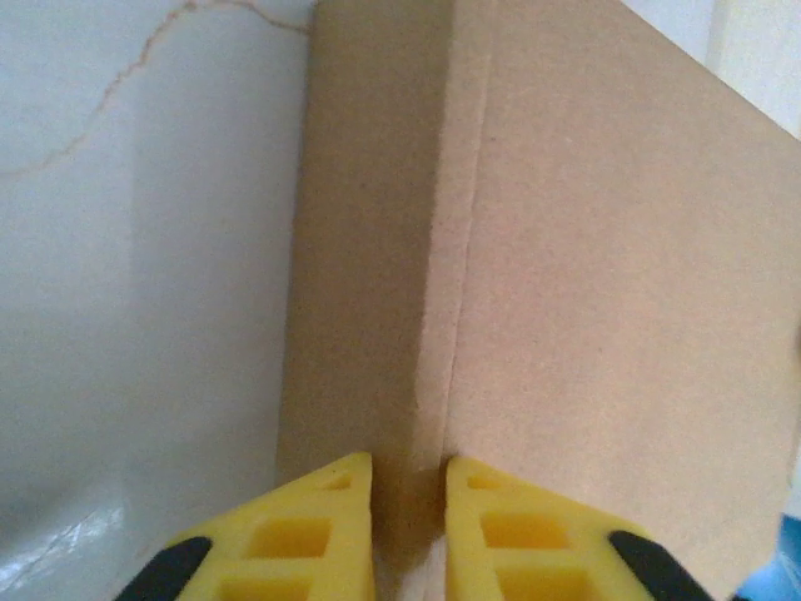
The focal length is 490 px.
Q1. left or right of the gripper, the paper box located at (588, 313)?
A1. Right

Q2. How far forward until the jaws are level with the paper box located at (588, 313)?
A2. Roughly 4 cm

